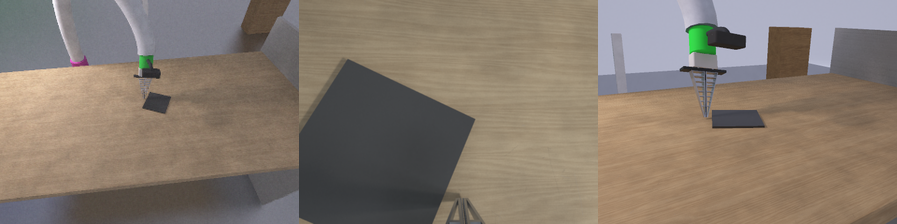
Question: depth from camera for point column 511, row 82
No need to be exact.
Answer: 7 inches.

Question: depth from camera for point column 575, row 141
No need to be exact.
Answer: 7 inches.

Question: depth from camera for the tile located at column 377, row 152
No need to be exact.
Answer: 5 inches.

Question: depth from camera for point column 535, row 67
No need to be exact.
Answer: 7 inches.

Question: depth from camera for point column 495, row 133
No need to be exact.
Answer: 6 inches.

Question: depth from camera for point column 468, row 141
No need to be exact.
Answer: 6 inches.

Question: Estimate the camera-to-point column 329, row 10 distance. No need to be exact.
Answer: 6 inches.

